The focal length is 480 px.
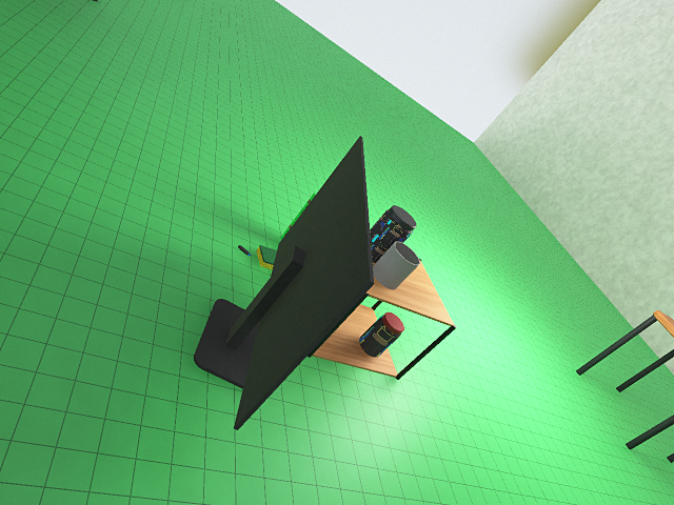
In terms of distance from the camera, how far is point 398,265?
113.0 cm

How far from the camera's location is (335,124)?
2878 mm

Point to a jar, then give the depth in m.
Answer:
[391, 230], 1.171 m

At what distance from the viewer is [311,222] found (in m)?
1.067

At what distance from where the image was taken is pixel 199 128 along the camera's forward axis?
172.7 centimetres

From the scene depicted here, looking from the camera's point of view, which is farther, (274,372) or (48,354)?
(48,354)

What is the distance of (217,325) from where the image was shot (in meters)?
1.056

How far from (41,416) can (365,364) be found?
30.82 inches

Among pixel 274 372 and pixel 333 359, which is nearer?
pixel 274 372

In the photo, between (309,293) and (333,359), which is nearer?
(309,293)

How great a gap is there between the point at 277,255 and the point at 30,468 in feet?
2.211

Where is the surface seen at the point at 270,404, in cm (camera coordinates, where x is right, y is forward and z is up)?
(-14.0, 99.8, -32.0)

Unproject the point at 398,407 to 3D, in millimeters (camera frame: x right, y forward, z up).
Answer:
(163, 1255, -410)

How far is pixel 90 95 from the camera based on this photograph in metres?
1.443

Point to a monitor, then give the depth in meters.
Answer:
(296, 291), 0.872 meters

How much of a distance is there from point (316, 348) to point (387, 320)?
0.747ft

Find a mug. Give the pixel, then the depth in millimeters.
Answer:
(395, 265), 1133 millimeters

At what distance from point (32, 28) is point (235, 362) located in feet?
4.320

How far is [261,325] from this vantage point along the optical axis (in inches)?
37.82

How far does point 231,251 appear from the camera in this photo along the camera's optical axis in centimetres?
130.3
